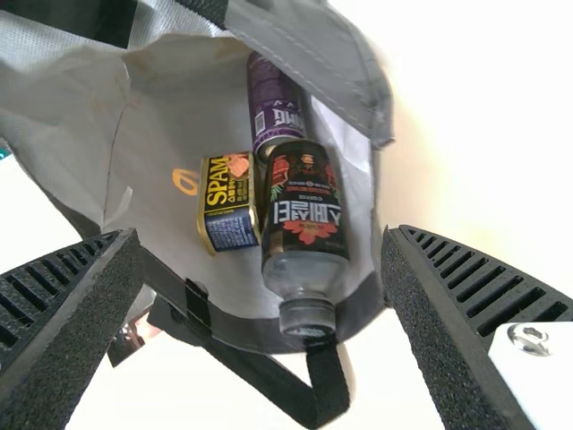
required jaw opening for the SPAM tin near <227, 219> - 1.9 inches
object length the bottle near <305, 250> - 6.5 inches
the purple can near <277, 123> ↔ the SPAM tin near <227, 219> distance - 4.2 inches
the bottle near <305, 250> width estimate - 2.5 inches
